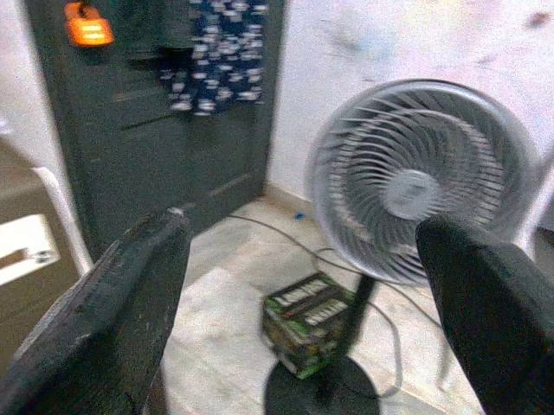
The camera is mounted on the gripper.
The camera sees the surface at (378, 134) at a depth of 43 centimeters.
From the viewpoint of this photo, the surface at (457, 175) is 41 centimeters away.
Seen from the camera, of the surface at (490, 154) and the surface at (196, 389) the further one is the surface at (196, 389).
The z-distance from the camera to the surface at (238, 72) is 105 centimeters.
